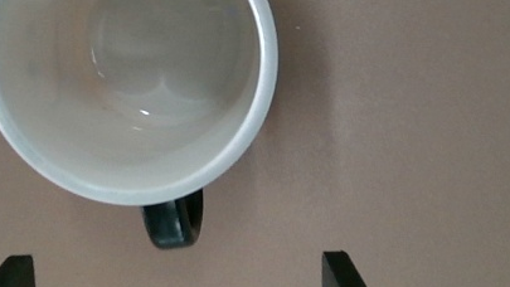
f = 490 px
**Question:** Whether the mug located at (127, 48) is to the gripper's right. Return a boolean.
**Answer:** false

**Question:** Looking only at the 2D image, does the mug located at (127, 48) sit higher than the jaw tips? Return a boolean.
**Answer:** true

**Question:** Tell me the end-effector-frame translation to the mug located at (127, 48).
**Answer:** 1.1in left / 2.7in up / 3.1in forward

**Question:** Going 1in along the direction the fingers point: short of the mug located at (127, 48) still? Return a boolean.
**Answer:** true

